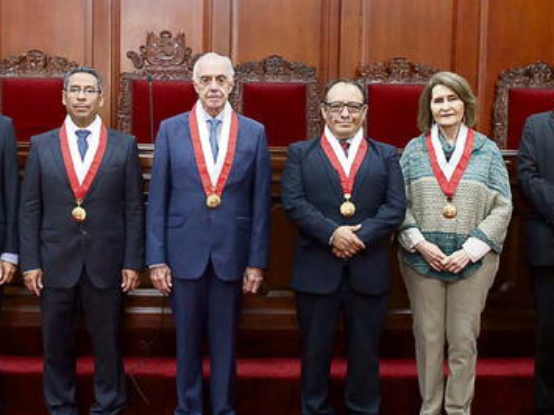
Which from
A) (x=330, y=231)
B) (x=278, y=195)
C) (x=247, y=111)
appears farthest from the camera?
(x=247, y=111)

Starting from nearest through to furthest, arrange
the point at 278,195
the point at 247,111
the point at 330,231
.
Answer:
the point at 330,231 < the point at 278,195 < the point at 247,111

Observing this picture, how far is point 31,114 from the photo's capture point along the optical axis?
16.3 feet

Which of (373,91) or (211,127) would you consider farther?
(373,91)

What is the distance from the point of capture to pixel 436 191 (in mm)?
2929

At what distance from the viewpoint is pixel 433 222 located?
292 centimetres

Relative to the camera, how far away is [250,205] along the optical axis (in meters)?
2.86

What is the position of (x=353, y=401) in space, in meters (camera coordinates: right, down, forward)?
(0.28, 0.71, 2.92)

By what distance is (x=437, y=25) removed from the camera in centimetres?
551

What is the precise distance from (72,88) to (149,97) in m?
2.35

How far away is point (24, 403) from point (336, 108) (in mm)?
1683

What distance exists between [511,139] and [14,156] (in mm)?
3642

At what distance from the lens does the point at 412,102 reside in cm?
525

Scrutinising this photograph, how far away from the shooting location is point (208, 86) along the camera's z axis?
2.77 meters

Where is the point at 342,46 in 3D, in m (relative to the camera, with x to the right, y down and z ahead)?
(0.44, -1.10, 5.43)

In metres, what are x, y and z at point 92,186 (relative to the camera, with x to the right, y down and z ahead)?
(-0.66, -0.08, 2.77)

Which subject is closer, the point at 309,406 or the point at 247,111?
the point at 309,406

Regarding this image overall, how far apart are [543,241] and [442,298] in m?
0.44

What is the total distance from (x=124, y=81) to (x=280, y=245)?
2271 millimetres

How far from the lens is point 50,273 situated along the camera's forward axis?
275 centimetres

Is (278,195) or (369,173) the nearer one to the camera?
(369,173)

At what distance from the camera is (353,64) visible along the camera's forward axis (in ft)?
17.8

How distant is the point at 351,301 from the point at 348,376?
28 cm
